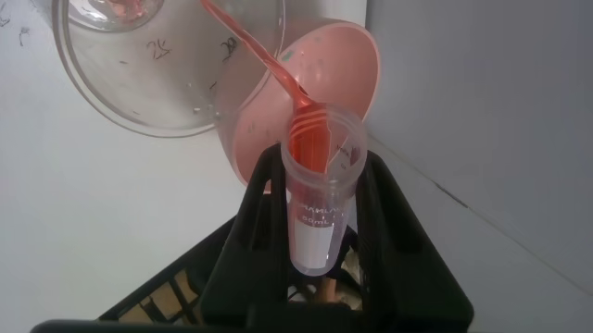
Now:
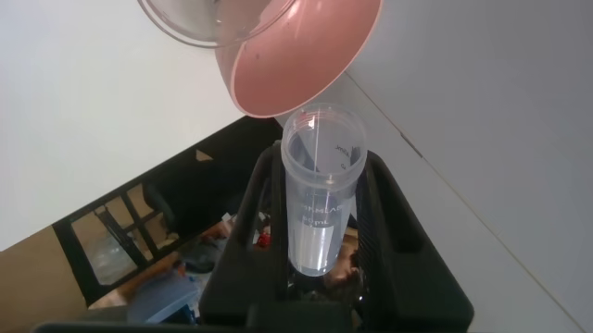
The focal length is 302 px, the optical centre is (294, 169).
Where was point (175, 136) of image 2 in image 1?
[199, 218]
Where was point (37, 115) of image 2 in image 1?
[60, 216]
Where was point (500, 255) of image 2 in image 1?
out of view
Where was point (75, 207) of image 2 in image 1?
[106, 304]
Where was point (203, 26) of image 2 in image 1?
[209, 110]
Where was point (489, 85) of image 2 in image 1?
[519, 115]
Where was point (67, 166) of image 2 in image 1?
[93, 262]
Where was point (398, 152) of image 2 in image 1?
[438, 202]
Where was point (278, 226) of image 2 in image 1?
on the gripper
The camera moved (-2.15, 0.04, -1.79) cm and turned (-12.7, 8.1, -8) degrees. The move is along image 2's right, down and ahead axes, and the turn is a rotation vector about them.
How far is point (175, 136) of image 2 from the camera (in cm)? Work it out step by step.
In image 1: (199, 218)
Lens distortion: small
Without the rotation = (199, 218) rotated by (12.7, -8.1, 8) degrees = (149, 134)
Disparity in x = 149 - 175 = -26 px
Pixels from centre = 149 - 294 = -145 px
Depth = (focal length · move right - pixels from centre · move ahead) / disparity = (302 · (-2.15) - (-145) · (-1.79)) / (-26) = (-649.3 - 259.55) / (-26) = -908.85 / (-26) = 35.0 cm
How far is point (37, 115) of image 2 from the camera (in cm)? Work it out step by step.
In image 1: (60, 216)
Lens distortion: small
Without the rotation = (60, 216) rotated by (12.7, -8.1, 8) degrees = (-18, 110)
Disparity in x = -18 - 37 = -55 px
Pixels from centre = -18 - 294 = -312 px
Depth = (focal length · move right - pixels from centre · move ahead) / disparity = (302 · (-2.15) - (-312) · (-1.79)) / (-55) = (-649.3 - 558.48) / (-55) = -1207.78 / (-55) = 22.0 cm
